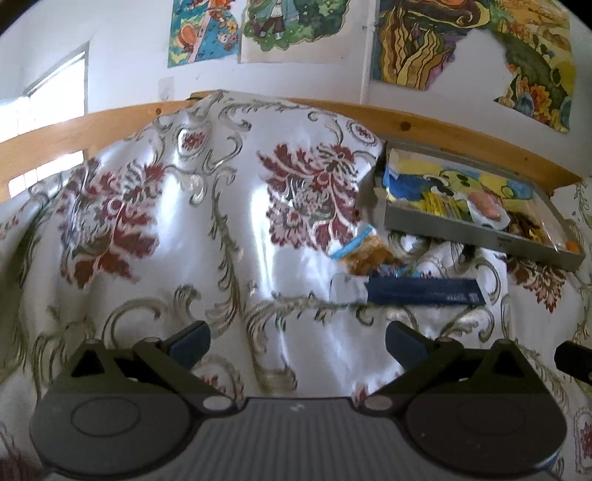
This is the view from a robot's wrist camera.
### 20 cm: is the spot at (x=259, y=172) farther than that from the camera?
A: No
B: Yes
B

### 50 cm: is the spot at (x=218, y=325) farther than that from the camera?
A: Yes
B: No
B

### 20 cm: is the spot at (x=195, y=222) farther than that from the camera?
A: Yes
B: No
A

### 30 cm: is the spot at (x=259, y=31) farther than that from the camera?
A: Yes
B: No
A

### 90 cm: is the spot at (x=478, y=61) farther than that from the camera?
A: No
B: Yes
A

